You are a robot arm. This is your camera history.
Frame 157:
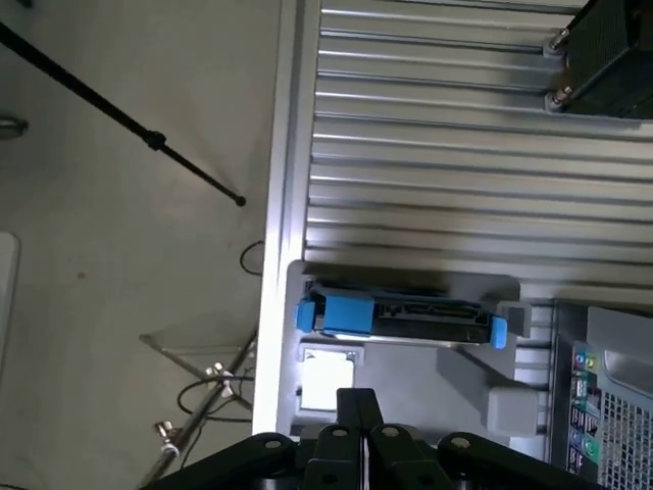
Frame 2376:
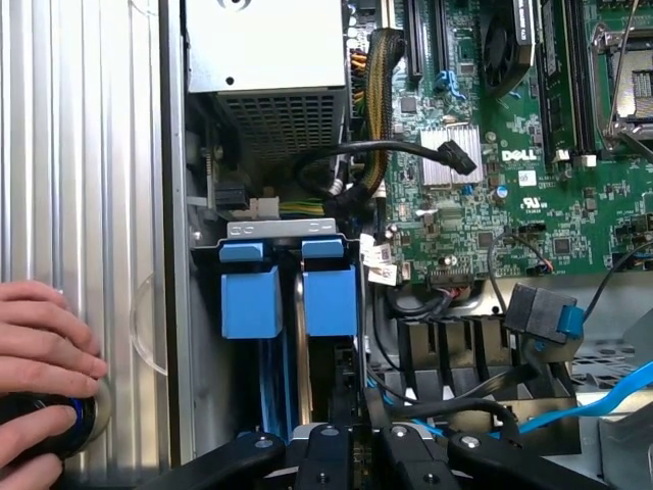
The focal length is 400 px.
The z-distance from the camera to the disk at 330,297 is 16 centimetres.
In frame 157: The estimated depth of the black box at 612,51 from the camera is 30 centimetres.
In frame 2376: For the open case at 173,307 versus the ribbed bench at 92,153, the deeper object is the ribbed bench.
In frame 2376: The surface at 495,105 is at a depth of 31 centimetres.
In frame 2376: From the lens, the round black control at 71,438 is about 28 centimetres away.
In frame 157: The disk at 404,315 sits 22 centimetres from the camera.
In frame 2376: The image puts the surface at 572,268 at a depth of 30 centimetres.
